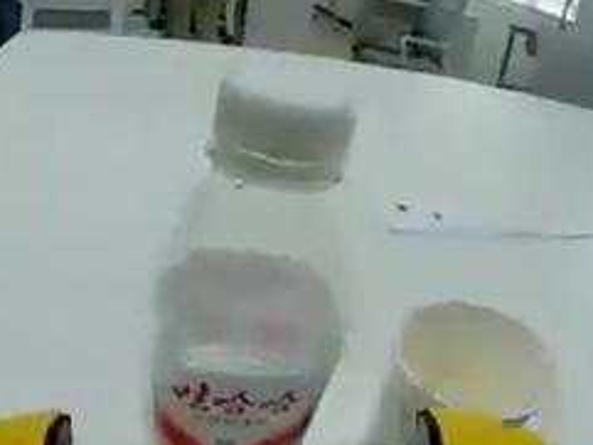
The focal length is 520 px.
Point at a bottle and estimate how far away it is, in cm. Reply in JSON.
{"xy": [252, 328], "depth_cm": 12.2}
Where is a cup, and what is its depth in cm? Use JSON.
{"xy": [463, 357], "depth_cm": 18.3}
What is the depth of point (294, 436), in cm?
14.5
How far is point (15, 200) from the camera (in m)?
0.38
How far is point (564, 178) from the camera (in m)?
0.62
